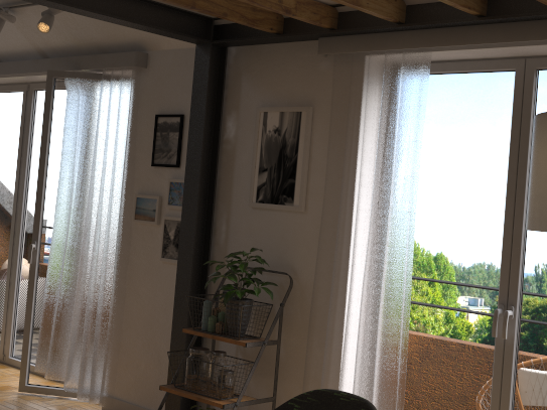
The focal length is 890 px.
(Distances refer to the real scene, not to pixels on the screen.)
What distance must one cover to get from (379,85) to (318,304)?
3.88 ft

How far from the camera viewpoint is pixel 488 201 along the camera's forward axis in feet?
14.3

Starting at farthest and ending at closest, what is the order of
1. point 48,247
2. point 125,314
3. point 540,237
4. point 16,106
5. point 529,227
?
point 16,106, point 48,247, point 125,314, point 540,237, point 529,227

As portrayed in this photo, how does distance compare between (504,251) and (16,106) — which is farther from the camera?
(16,106)

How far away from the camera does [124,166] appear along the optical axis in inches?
232

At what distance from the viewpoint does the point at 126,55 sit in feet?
19.3

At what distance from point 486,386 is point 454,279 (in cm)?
54

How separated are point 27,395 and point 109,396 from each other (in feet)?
2.40

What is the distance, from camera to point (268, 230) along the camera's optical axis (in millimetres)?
5041

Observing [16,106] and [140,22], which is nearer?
[140,22]

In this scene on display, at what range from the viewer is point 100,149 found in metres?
6.10

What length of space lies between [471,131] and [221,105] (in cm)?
158

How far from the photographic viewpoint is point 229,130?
17.4 feet

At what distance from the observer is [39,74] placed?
6.74 metres

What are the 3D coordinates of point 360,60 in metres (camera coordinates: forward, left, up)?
(4.61, -0.45, 0.75)

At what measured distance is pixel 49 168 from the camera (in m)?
6.29

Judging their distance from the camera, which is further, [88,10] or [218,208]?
[218,208]

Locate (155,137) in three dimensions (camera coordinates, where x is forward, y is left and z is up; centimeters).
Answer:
(574, 75, 43)

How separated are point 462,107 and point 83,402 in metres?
3.35

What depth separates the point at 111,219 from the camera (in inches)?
234

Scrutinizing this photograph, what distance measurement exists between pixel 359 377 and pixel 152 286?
5.87ft

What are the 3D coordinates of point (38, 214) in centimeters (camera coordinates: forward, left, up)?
(626, 162, -6)

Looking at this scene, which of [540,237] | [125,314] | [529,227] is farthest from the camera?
[125,314]
